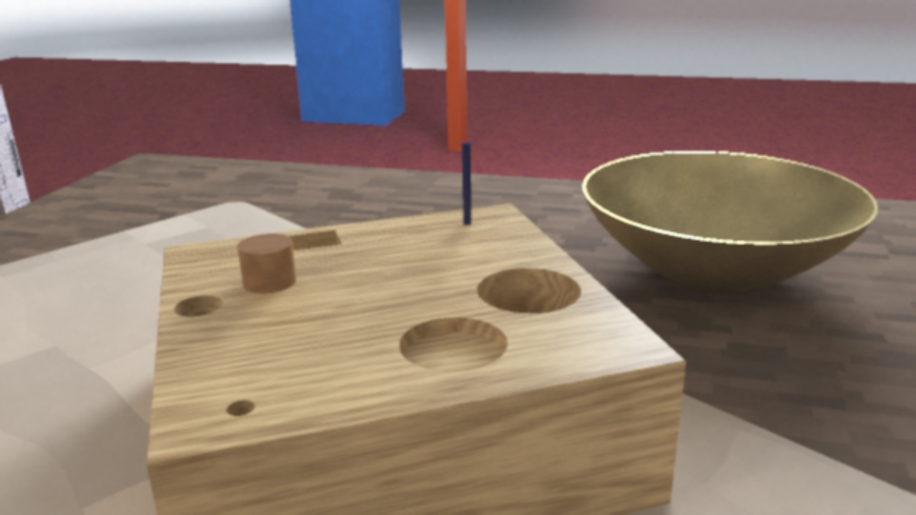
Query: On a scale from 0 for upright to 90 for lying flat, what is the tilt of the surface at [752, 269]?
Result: About 41 degrees.
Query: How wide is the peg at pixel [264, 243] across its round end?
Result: About 27 millimetres.
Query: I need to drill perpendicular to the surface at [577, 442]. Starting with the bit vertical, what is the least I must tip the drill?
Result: About 90 degrees.
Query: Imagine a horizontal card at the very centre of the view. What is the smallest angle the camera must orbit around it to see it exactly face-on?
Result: About 66 degrees.
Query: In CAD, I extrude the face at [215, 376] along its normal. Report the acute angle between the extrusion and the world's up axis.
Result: About 0 degrees.
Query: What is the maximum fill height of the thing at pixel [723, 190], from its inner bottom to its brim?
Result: About 60 millimetres.
